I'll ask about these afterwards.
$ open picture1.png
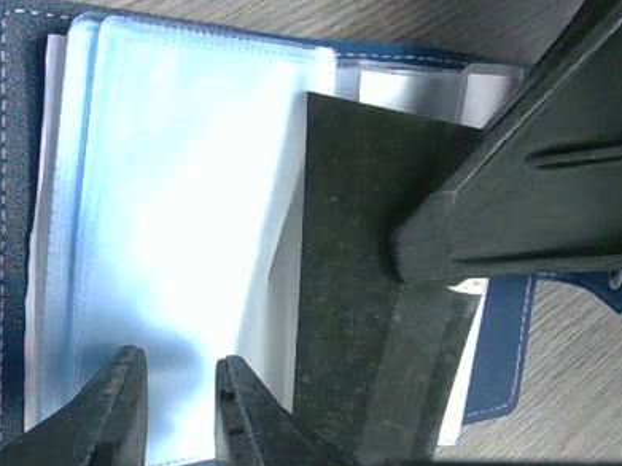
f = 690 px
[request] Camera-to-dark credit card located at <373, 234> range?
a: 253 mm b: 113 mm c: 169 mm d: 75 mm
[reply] c
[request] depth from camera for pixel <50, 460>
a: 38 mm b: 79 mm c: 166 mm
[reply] b
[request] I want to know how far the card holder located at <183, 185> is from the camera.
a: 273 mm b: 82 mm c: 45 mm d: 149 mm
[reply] d
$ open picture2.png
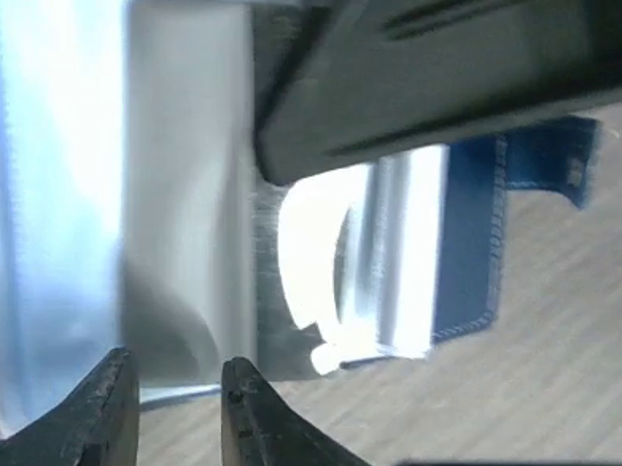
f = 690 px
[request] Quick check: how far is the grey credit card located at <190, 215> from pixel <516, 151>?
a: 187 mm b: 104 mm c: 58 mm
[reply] b
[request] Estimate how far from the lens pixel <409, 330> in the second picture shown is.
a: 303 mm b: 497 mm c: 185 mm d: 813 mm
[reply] c
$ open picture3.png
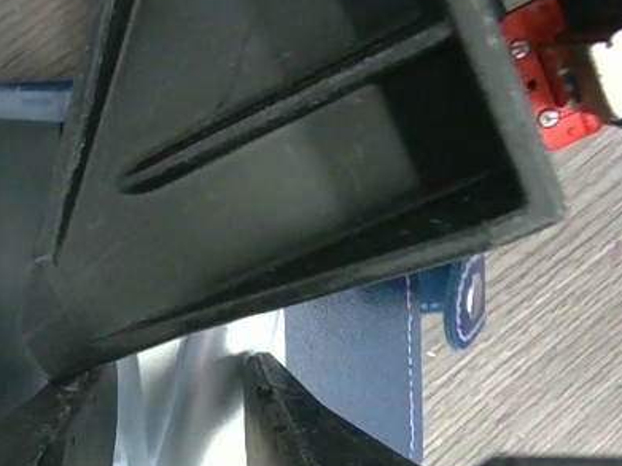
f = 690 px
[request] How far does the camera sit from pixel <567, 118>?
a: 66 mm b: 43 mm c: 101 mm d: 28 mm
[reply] c
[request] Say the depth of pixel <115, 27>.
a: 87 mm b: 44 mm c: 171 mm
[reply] a
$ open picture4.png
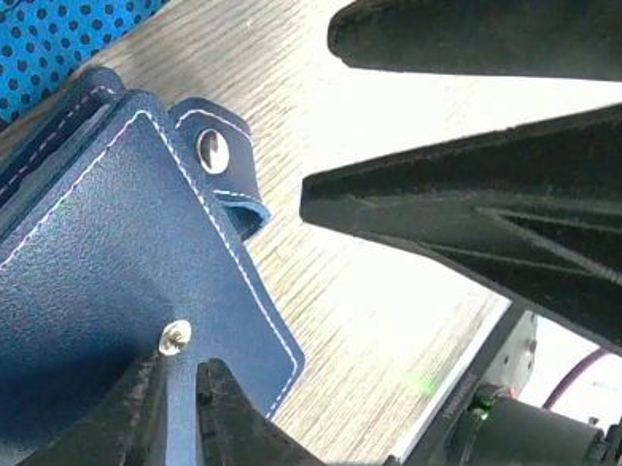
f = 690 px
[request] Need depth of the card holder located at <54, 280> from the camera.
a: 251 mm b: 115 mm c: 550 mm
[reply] b
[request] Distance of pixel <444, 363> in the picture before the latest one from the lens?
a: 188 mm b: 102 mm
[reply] a
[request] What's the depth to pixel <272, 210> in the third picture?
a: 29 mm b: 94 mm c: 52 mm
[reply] b
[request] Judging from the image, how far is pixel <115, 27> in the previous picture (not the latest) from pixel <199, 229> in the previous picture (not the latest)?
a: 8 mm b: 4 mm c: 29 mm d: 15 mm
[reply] c
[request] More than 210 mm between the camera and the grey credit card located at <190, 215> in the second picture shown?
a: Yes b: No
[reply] b
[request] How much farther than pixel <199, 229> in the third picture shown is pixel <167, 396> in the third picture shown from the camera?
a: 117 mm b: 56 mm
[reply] b
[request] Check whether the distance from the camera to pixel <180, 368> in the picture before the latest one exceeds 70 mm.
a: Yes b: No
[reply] a
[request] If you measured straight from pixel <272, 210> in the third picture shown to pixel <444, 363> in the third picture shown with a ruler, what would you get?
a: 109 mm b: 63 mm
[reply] a
